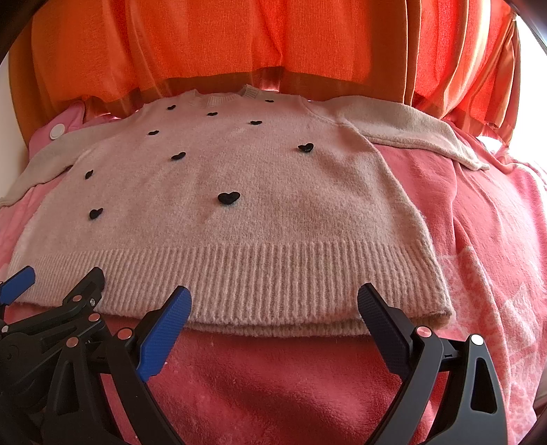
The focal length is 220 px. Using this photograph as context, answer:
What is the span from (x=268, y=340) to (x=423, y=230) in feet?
0.45

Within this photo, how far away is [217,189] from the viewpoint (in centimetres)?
17.3

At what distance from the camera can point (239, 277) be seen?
12.2cm

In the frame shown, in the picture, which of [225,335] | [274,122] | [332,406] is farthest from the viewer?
[274,122]

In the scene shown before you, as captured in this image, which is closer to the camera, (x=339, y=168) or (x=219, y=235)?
(x=219, y=235)

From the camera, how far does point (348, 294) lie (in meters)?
0.11

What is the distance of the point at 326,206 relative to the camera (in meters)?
0.15

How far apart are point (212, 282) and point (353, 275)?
0.276ft

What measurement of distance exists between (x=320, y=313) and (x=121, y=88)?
599mm

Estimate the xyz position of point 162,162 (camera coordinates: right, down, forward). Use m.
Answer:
(-0.125, -0.068, 0.211)

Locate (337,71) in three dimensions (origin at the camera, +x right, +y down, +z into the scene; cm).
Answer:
(12.6, -30.0, 33.0)

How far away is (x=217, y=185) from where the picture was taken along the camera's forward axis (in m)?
0.18

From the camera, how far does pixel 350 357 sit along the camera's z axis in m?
0.10

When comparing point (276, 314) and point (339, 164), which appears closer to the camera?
point (276, 314)

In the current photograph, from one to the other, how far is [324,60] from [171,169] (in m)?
0.35

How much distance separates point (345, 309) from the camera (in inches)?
4.15

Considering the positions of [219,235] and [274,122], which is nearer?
[219,235]

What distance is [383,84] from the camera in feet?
0.99

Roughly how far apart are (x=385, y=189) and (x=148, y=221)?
20.5 cm

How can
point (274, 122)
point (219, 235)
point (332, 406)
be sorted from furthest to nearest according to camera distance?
point (274, 122)
point (219, 235)
point (332, 406)

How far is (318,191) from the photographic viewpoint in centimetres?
16.6

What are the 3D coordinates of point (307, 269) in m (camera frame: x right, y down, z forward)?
(0.020, 0.028, 0.123)

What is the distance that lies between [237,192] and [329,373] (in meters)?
0.14
